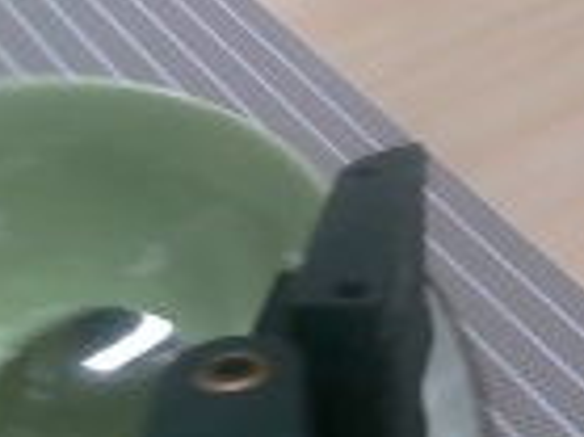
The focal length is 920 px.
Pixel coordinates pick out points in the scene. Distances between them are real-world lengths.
The straight-line distance between point (523,321) and point (304,300) is 0.19m.
As far as I can tell, the spoon at (65,388) is 0.22m from the camera.
As far as I can tell, point (241,363) is 0.07m from the camera.
The straight-line distance between point (481,283) and the spoon at (65,388) is 0.11m.
The direct distance between point (241,363) and point (31,111) works out to 0.14m.
Going straight from point (506,149) to point (350,392) covers 0.24m.
In camera coordinates, point (481,283) has a depth of 0.26m.
Seen from the camera, point (304,300) lies at a depth of 0.07m.
